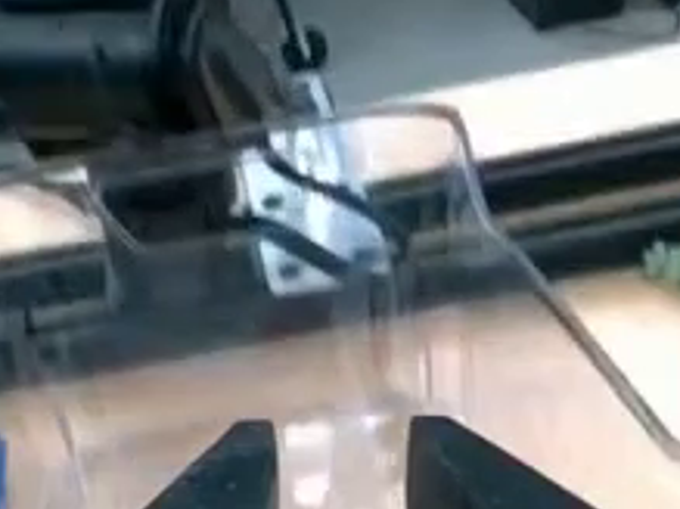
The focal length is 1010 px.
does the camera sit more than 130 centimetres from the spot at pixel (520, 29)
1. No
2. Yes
2. Yes
